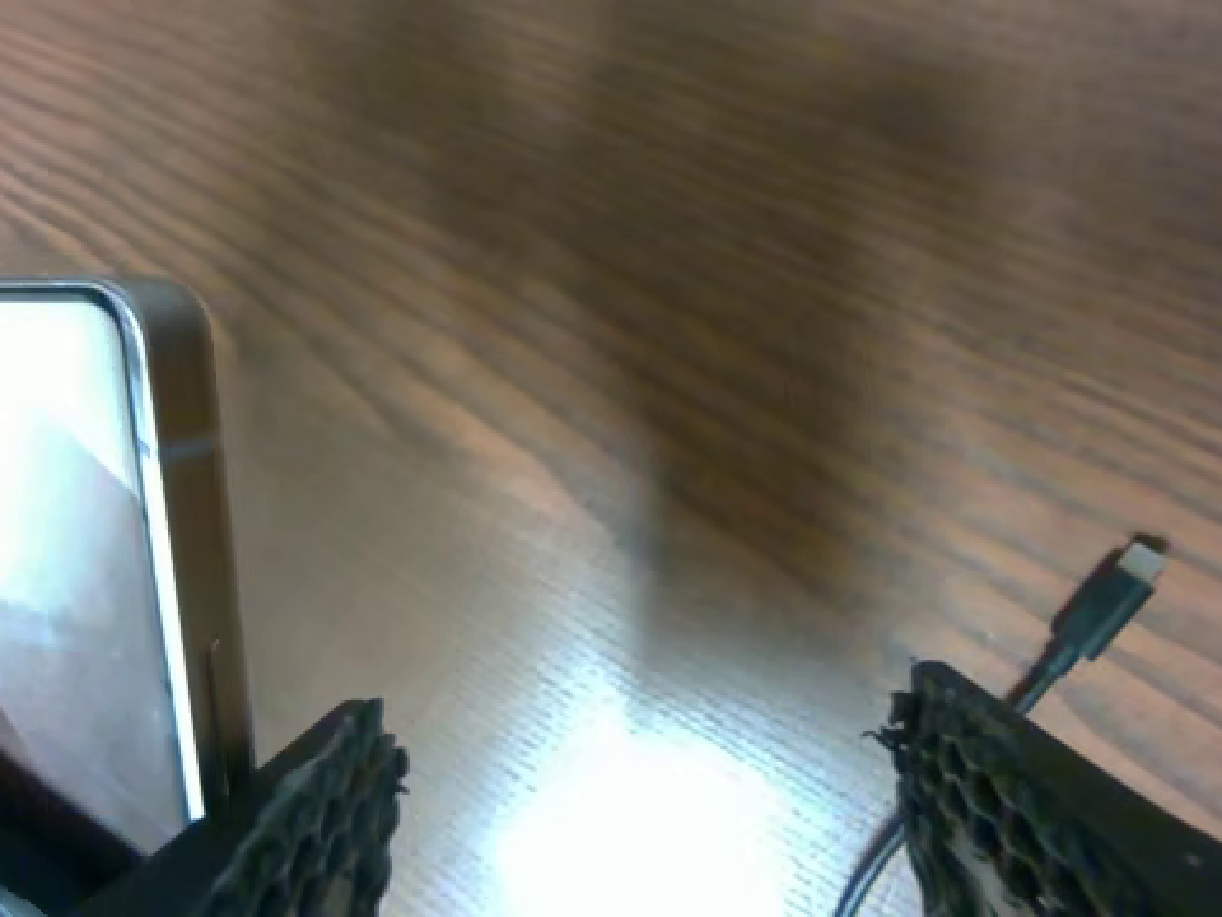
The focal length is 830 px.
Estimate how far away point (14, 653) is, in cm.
8.2
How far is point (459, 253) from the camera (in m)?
0.265
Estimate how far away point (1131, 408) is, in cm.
19.7
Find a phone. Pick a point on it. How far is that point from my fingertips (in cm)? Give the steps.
Where the fingertips would meet: at (609, 758), depth ≈ 9.5 cm
Phone: at (16, 518), depth ≈ 8.1 cm
Ahead = object depth - fingertip depth = 8.1 - 9.5 = -1.4 cm
Right of the fingertips ≈ -5.8 cm
Down from the fingertips ≈ -2.9 cm
Straight-line distance = √(ahead² + right² + down²) = √((-1.4)² + (-5.8)² + (-2.9)²) = 6.6 cm
